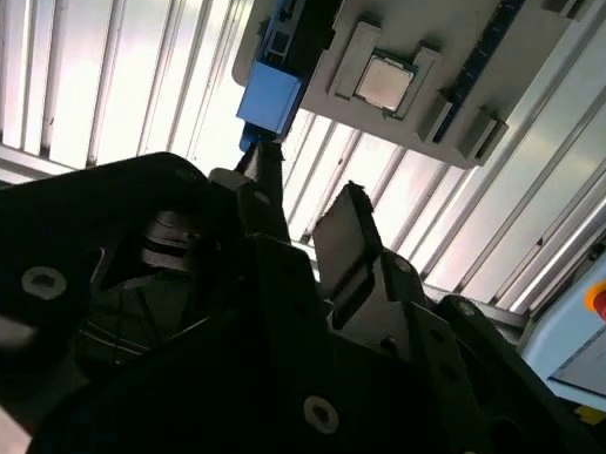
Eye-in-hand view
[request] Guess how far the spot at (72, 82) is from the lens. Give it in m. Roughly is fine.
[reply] 0.35
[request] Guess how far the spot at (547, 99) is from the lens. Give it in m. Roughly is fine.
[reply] 0.36
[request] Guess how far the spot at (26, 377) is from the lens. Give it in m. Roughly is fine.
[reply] 0.06
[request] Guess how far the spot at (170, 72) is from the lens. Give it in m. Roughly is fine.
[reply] 0.35
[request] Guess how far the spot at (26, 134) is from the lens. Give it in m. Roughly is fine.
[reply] 0.38
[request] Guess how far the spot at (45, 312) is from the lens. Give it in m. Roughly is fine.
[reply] 0.06
